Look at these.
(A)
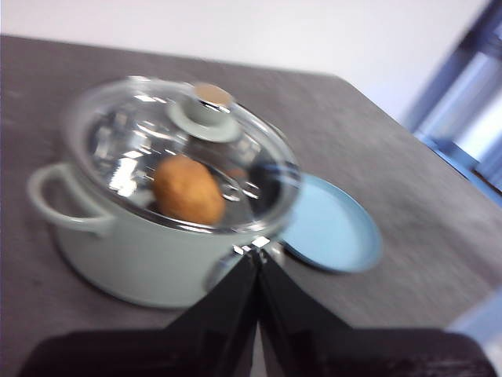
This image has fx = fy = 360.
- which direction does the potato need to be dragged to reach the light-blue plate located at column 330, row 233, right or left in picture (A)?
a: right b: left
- a: right
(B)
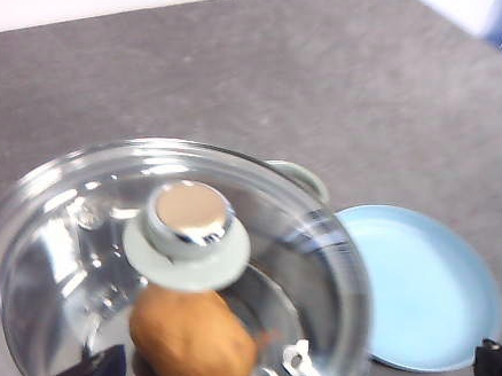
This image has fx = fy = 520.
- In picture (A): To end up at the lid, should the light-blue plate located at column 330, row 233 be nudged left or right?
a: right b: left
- b: left
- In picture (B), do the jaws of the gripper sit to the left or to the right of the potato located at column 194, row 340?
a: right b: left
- a: right
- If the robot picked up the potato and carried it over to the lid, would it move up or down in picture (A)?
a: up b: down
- a: up
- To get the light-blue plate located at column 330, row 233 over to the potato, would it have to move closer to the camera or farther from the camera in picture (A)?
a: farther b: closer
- b: closer
